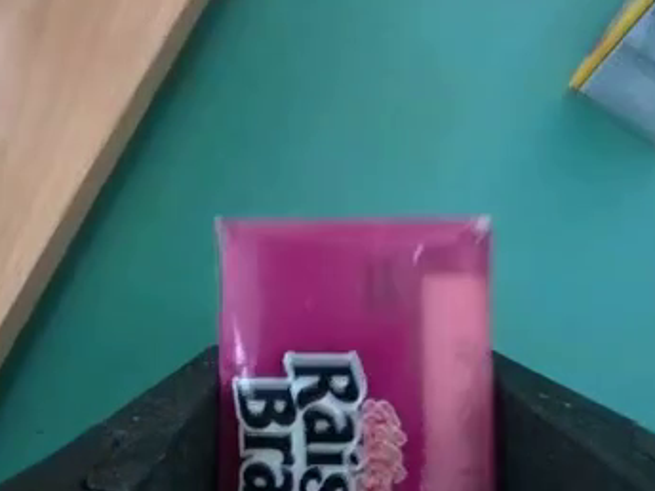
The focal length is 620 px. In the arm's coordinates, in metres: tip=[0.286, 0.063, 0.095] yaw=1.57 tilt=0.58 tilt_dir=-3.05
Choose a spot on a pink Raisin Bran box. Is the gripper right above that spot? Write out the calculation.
Pink Raisin Bran box: pixel (357, 478)
Going straight down, the gripper lands at: (349, 372)
Offset right in the picture ≈ 0.000 m
Offset up in the picture ≈ -0.015 m
Picture right, in the arm's axes = (cos(yaw), sin(yaw)) = (cos(1.57), sin(1.57)) = (0.001, 1.000)
Picture up, in the arm's axes = (-sin(yaw), cos(yaw)) = (-1.000, 0.001)
Move = offset right × picture right + offset up × picture up = 0.000 × (0.001, 1.000) + (-0.015) × (-1.000, 0.001) = (0.015, 0.000) m
Target = tip + move = (0.286, 0.063) + (0.015, 0.000) = (0.301, 0.063) m
Distance to move = √(0.015² + 0.000²) = 0.015 m
Lined up (within 0.02 m)? 0.015 < 0.02, so yes
